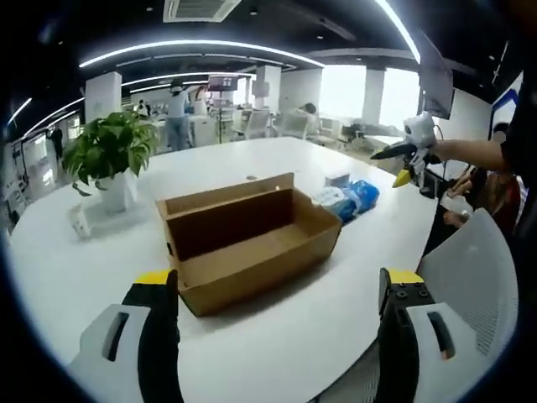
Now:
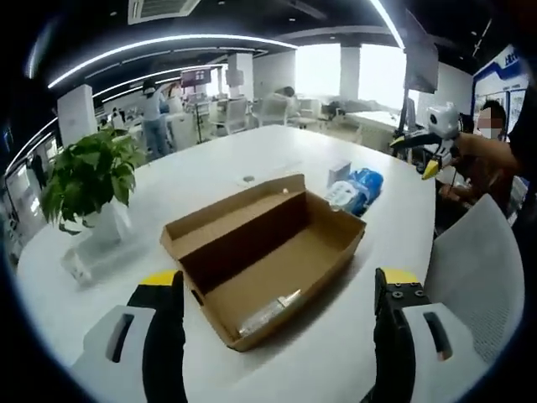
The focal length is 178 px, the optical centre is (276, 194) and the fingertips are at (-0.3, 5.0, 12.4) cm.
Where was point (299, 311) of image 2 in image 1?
[261, 289]
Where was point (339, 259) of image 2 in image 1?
[305, 244]
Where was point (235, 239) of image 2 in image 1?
[221, 217]
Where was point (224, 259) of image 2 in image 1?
[207, 231]
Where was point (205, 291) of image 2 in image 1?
[186, 257]
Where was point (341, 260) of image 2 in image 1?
[311, 252]
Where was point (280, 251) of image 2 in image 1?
[261, 237]
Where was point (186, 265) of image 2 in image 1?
[171, 227]
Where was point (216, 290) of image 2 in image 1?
[194, 258]
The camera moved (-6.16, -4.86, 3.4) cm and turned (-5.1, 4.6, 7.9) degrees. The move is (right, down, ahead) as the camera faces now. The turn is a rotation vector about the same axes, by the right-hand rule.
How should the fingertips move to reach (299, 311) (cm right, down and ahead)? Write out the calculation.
Same point in image 1: (261, 289)
Lens distortion: too large to triangulate
Estimated depth ~ 24.1 cm
Right of the camera ~ 3.7 cm
Down from the camera ~ 18.9 cm
From the fingertips = (right, down, depth) - fingertips = (3.7, 18.9, 24.1) - (-0.3, 5.0, 12.4) = (4.0, 13.9, 11.7) cm
If I closed now, would that point be between the fingertips? no
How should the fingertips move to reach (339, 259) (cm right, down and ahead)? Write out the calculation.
Same point in image 1: (305, 244)
Lens distortion: too large to triangulate
Estimated depth ~ 24.0 cm
Right of the camera ~ 9.3 cm
Down from the camera ~ 9.6 cm
From the fingertips = (right, down, depth) - fingertips = (9.3, 9.6, 24.0) - (-0.3, 5.0, 12.4) = (9.6, 4.6, 11.6) cm
If I closed now, would that point be between the fingertips? no
